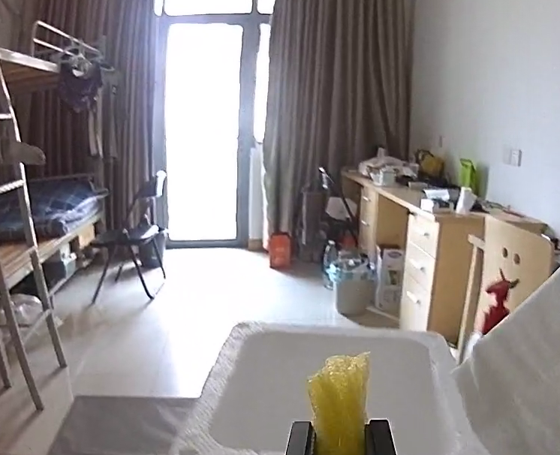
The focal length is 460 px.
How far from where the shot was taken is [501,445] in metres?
0.179

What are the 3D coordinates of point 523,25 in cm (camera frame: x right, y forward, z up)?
(123.6, 207.7, 115.1)

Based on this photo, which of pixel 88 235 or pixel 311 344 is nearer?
pixel 311 344

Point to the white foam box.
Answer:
(266, 400)

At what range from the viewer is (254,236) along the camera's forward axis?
4.065 meters

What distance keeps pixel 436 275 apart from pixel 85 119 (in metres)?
3.016

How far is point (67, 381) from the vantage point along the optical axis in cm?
190.5

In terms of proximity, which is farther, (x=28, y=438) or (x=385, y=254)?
(x=385, y=254)

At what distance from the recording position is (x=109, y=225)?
11.906 feet

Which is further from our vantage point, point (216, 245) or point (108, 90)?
point (216, 245)

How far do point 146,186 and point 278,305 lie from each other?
3.695 ft

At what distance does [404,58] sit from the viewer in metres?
3.730

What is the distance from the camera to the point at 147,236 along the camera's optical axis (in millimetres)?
2949

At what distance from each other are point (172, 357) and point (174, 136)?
2232 millimetres

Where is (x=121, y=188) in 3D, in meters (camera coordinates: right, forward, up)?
(-1.310, 3.678, 0.360)

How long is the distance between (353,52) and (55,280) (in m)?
2.897

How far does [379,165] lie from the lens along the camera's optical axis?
10.349 ft

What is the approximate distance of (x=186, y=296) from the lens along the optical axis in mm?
2970
